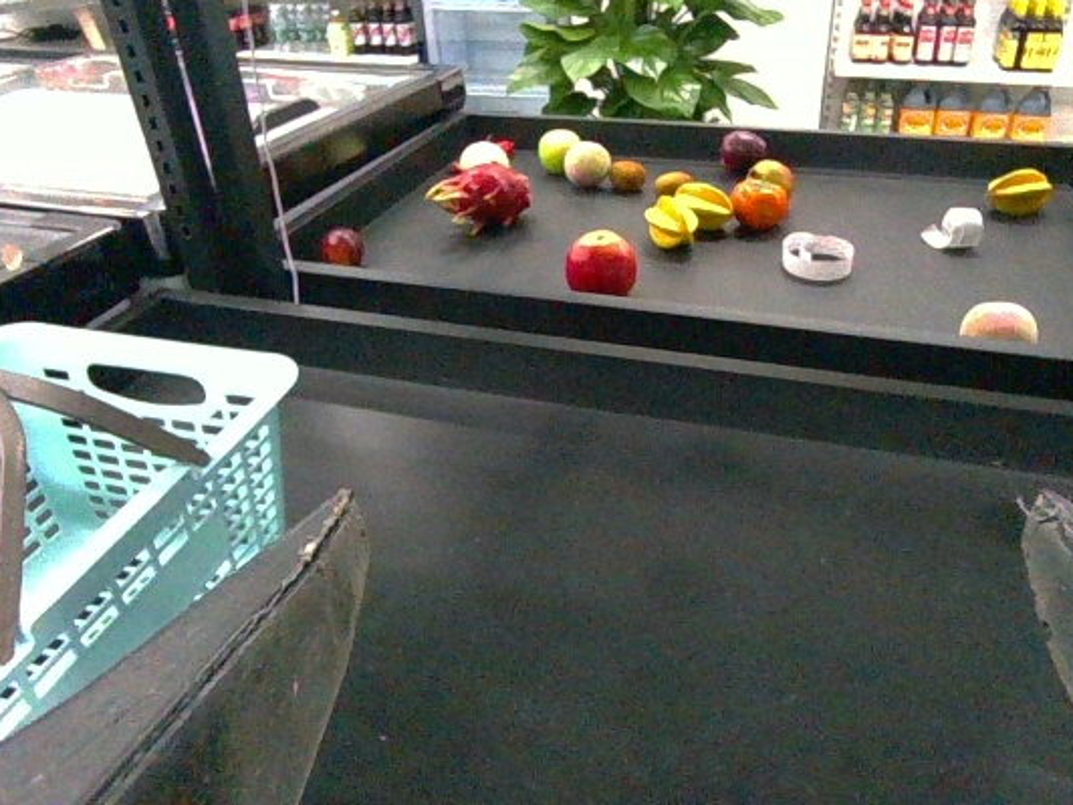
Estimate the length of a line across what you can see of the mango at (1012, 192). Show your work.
True size: about 9.3 cm
Opposite edges: (987, 192), (1051, 192)
Apparent size = 1051 - 987 = 64 px
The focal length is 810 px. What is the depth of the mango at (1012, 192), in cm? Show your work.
Distance = focal length * true size / apparent size = 810 * 9.3 / 64 = 117.7 cm
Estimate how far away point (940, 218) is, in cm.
125.8
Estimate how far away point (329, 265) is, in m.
0.99
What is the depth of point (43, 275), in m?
0.87
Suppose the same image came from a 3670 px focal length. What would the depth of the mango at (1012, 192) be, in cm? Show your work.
Distance = focal length * true size / apparent size = 3670 * 9.3 / 64 = 533.3 cm
